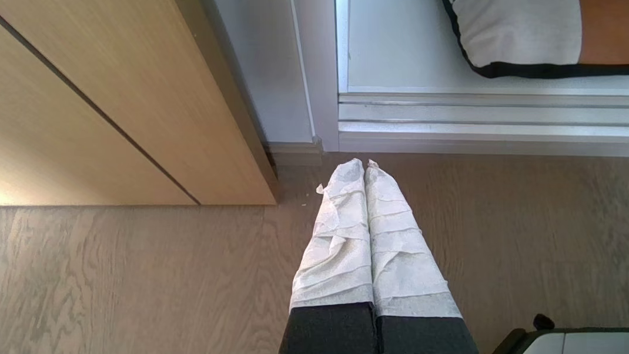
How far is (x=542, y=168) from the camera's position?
2.529 ft

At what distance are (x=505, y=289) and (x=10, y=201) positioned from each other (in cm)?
97.1

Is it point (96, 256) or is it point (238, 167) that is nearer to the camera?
point (238, 167)

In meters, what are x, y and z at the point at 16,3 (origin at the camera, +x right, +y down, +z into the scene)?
(-0.240, -0.139, 0.318)

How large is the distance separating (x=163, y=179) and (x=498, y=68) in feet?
2.010

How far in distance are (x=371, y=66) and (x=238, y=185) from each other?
0.377 m

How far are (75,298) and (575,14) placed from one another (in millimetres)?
1055

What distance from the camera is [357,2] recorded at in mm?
870

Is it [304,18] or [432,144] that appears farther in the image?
[432,144]

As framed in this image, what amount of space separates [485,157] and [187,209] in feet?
2.041

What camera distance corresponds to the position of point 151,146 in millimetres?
535

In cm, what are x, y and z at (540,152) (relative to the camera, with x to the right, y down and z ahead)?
(46.4, -5.1, 77.1)

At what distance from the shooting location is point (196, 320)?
2.288 ft

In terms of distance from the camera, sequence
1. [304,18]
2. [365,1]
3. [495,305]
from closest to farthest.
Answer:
[304,18] < [495,305] < [365,1]

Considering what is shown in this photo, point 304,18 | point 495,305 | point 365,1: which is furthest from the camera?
point 365,1

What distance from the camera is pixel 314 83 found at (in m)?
0.599

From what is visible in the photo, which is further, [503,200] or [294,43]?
[503,200]

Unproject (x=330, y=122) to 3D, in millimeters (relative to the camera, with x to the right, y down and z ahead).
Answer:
(29, -99, 707)

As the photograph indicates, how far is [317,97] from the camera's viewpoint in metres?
0.631

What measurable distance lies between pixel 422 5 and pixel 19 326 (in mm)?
1045

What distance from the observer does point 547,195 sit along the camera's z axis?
29.43 inches

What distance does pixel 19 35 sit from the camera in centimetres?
35.1

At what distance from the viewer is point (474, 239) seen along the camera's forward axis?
722mm
